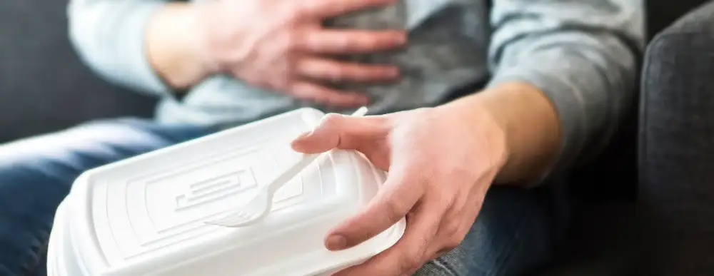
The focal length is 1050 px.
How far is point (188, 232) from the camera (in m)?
0.73
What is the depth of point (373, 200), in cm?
73.9
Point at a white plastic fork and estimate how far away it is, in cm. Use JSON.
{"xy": [269, 192], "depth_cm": 73.8}
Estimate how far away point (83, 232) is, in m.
0.74
